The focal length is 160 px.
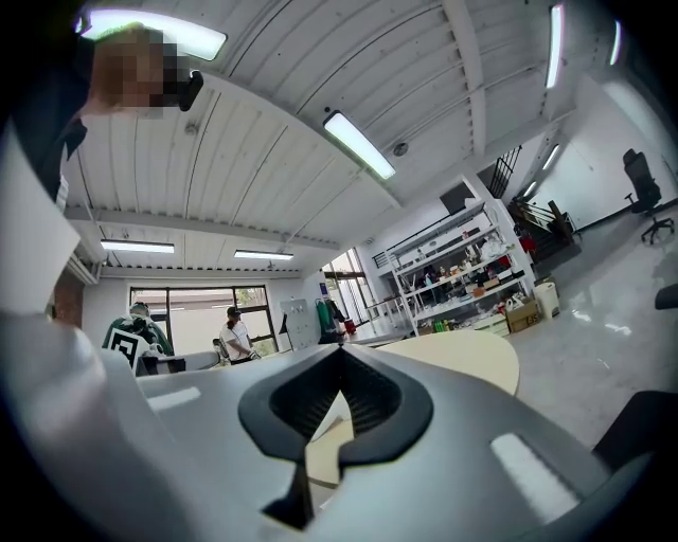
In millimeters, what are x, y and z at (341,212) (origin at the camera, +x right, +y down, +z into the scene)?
(-101, -974, 2826)

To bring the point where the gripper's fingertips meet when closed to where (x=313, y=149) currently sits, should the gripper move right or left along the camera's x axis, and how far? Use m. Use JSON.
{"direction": "left", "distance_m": 0.374}

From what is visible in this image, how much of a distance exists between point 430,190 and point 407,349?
2.87m

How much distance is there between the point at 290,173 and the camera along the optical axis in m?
1.72

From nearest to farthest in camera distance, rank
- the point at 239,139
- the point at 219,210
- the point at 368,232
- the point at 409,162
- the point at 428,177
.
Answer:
the point at 239,139, the point at 219,210, the point at 409,162, the point at 428,177, the point at 368,232

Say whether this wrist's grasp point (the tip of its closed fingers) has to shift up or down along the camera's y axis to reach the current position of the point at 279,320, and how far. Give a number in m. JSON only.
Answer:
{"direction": "down", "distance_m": 1.376}

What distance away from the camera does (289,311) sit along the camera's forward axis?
3728mm

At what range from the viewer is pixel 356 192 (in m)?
2.43

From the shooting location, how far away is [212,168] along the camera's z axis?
1.23 m

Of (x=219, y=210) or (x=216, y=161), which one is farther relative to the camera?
(x=219, y=210)

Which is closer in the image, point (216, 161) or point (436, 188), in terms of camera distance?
point (216, 161)

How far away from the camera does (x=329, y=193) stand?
228.2 cm

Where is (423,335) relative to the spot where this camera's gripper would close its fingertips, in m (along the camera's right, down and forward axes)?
(1.186, 1.029, 2.128)

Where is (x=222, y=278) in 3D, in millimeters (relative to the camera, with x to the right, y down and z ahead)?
(-2912, 314, 3191)

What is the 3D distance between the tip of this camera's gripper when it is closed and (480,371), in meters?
0.56

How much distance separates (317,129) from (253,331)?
4.25 meters

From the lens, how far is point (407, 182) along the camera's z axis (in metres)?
2.52

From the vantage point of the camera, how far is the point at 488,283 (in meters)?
1.82

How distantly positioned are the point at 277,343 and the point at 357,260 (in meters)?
3.61

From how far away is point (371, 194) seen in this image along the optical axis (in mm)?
2580

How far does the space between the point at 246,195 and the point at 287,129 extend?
991 mm

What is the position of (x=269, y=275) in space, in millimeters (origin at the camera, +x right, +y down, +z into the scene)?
(-2083, 274, 4035)

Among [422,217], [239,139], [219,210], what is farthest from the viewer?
[422,217]

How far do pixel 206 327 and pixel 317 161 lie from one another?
409.7 cm

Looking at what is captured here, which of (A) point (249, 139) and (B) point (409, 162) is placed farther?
(B) point (409, 162)

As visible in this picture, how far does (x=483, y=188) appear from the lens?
202.0cm

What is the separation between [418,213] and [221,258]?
6.66 m
